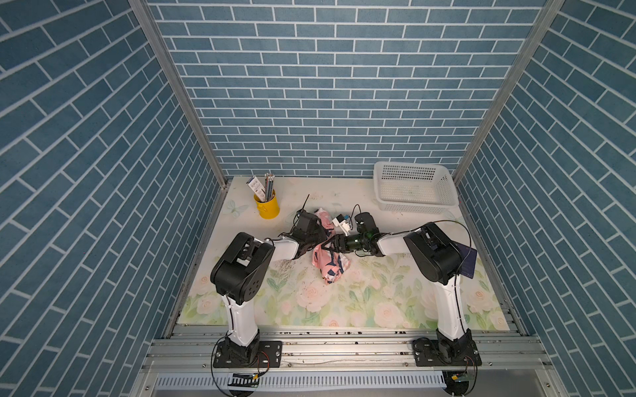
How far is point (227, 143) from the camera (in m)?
1.097
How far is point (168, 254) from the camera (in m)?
0.842
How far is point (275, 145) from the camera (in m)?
1.100
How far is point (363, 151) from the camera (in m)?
1.128
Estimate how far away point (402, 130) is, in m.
1.042
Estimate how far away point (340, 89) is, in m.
0.907
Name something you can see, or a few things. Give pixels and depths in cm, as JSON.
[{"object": "white plastic basket", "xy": [405, 187], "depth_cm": 121.4}, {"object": "yellow pen cup", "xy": [269, 209], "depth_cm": 102.3}, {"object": "pens in cup", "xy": [269, 179], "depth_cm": 100.1}]
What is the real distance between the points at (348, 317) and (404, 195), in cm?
62.5
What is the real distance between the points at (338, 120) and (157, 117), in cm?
63.4
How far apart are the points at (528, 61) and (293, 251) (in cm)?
99.2
